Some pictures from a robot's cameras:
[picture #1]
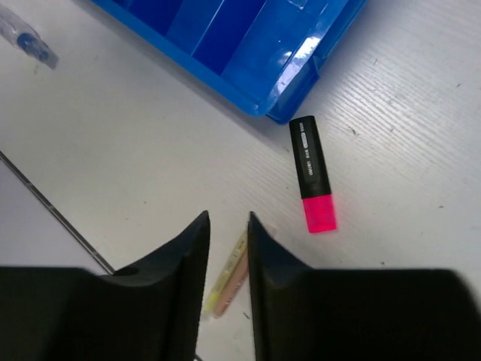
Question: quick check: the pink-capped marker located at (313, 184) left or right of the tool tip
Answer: Right.

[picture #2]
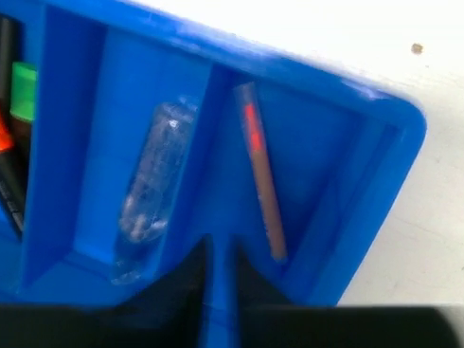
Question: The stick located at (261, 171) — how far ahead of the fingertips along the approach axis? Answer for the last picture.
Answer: 3.1 in ahead.

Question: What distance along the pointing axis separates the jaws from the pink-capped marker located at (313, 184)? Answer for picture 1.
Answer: Close to 3.3 in.

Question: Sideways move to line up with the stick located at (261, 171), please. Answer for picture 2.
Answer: 0.9 in right or so.

